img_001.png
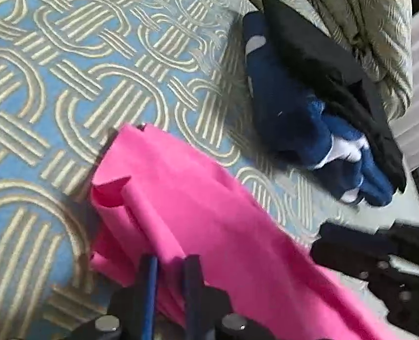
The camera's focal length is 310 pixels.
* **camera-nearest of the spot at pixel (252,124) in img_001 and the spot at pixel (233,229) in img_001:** The spot at pixel (233,229) in img_001
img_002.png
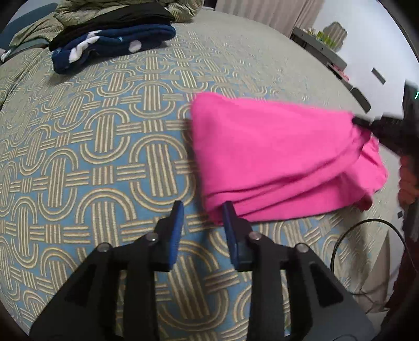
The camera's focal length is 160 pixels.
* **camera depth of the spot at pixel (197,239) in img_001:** 16.6 centimeters
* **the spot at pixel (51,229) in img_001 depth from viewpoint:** 11.5 centimeters
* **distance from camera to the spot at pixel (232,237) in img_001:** 17.9 centimeters
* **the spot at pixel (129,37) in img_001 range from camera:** 21.2 centimeters
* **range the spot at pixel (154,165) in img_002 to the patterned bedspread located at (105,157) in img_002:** 5.7 centimeters
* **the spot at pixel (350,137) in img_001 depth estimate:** 26.6 centimeters
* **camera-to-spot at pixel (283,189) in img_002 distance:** 13.8 centimeters
